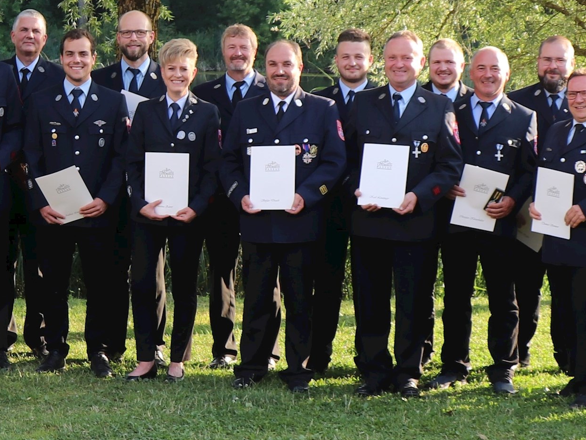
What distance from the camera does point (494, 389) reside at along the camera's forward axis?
7537 mm

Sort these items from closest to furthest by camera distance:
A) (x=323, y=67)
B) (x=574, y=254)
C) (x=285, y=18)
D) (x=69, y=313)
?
(x=574, y=254)
(x=69, y=313)
(x=285, y=18)
(x=323, y=67)

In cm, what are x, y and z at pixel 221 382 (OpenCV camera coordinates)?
(-40, 89, 743)

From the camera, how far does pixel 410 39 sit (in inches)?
286

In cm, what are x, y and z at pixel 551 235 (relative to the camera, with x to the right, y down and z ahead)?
(130, 8, 725)

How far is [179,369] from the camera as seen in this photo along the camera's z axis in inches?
297

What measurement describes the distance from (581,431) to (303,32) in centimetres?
1500

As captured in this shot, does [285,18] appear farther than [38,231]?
Yes

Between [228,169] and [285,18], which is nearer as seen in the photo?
[228,169]

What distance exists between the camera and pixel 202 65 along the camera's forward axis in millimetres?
40858

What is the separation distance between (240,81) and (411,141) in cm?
121

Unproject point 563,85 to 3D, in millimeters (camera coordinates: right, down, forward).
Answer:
(1534, -783, 8141)

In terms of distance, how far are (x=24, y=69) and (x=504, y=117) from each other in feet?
9.06

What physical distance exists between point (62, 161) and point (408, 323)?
205cm

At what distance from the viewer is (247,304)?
7311 millimetres

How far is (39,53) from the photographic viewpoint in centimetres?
792

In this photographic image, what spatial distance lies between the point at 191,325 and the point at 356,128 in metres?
1.45

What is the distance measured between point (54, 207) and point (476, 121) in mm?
2321

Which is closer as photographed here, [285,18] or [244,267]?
[244,267]

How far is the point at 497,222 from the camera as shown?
749 cm

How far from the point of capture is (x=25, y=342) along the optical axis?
8639mm

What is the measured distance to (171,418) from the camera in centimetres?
643

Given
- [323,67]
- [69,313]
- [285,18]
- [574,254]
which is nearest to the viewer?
[574,254]
